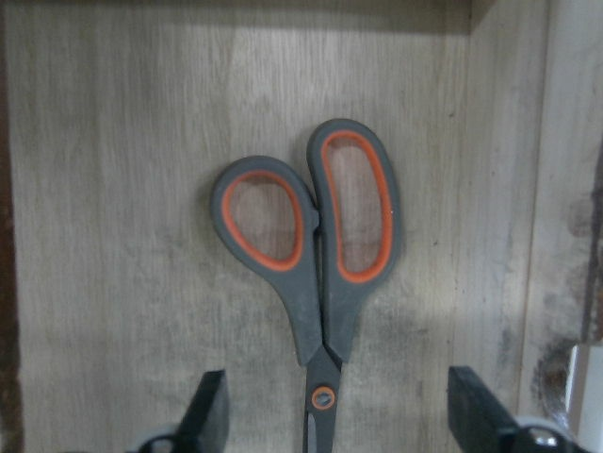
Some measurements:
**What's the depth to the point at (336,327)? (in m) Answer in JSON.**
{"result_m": 0.186}

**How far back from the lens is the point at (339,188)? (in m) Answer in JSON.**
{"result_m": 0.187}

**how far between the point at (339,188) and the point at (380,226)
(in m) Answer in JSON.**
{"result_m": 0.024}

